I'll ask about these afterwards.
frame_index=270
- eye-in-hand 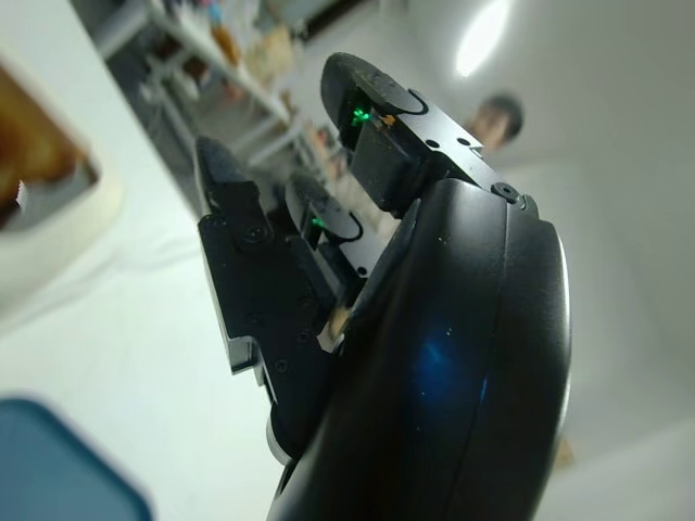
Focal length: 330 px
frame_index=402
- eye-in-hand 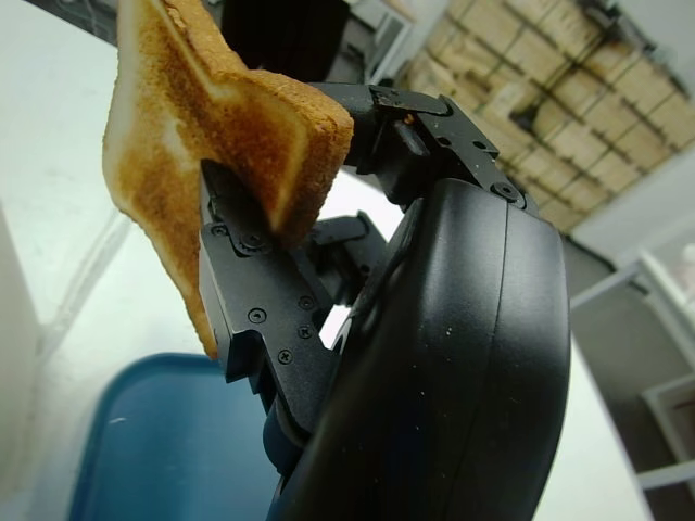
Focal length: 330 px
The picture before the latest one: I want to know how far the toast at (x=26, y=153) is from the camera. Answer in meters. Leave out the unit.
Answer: 0.16
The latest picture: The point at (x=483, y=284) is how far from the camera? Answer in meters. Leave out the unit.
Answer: 0.06
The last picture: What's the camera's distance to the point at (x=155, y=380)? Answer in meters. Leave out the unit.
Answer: 0.20
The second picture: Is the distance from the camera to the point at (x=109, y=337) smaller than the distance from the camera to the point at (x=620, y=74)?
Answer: yes
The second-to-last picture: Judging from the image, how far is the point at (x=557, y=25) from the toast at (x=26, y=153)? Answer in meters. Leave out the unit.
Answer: 3.45
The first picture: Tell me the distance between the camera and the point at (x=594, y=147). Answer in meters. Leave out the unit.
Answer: 2.65
